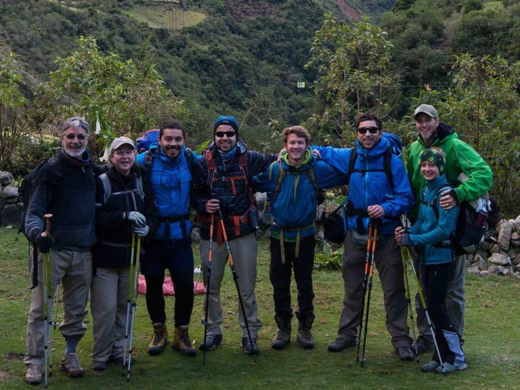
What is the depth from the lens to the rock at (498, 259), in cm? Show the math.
Opposite edges: (488, 258), (510, 263)
True size across the line of sight ≈ 36.6 cm
Apparent size = √((510 - 488)² + (263 - 258)²) = 23 px
Focal length ≈ 630 px
Depth = focal length · true size / apparent size = 630 · 36.6 / 23 = 1002.5 cm
